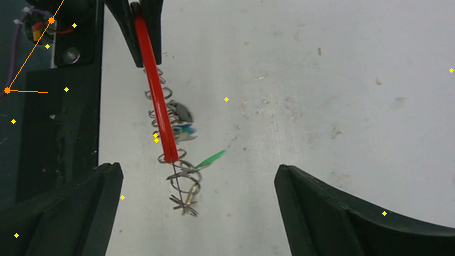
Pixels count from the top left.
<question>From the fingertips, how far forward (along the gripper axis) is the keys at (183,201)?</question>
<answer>11.2 centimeters</answer>
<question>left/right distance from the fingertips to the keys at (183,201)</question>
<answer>Left by 2.5 centimeters</answer>
